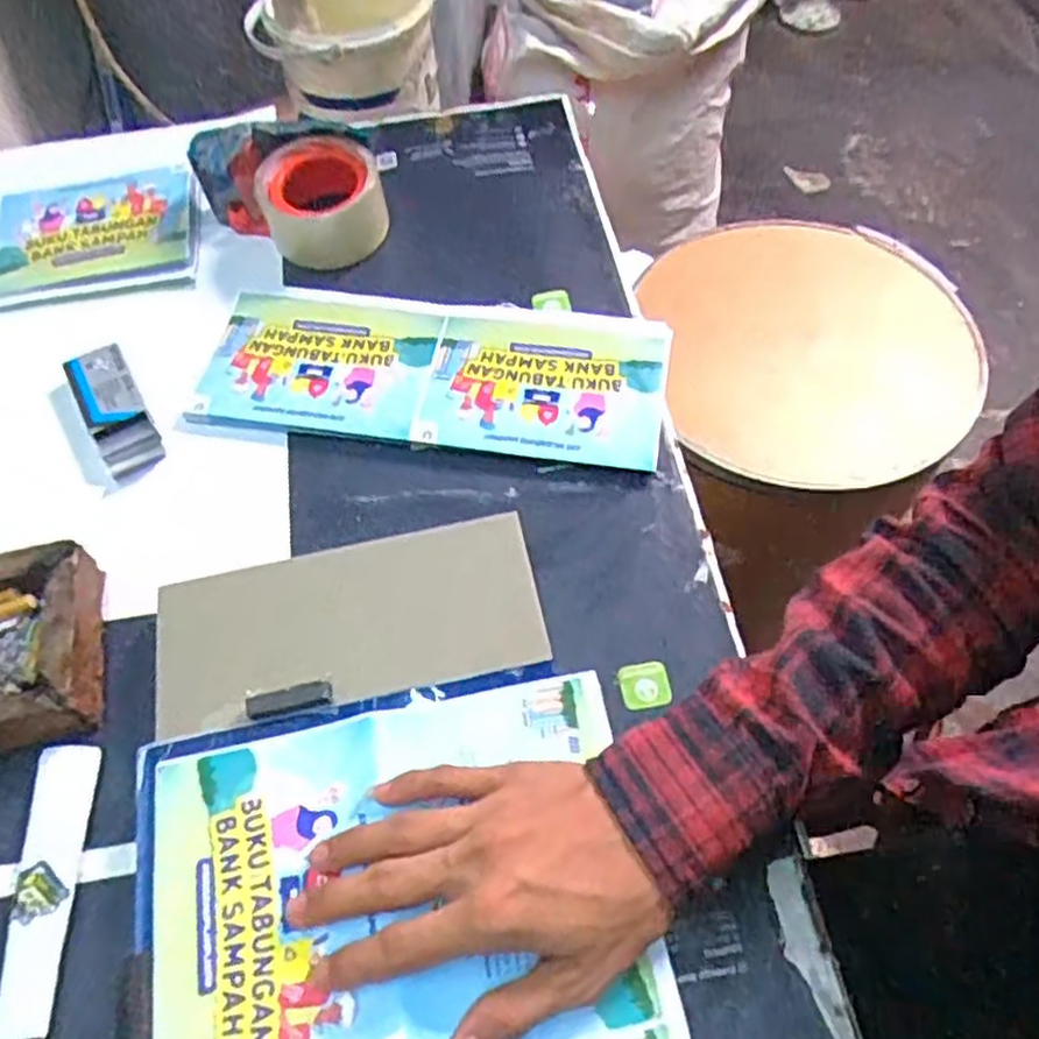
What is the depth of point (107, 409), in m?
0.522
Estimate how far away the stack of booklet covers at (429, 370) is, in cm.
53.3
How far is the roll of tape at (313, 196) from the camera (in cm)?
58.6
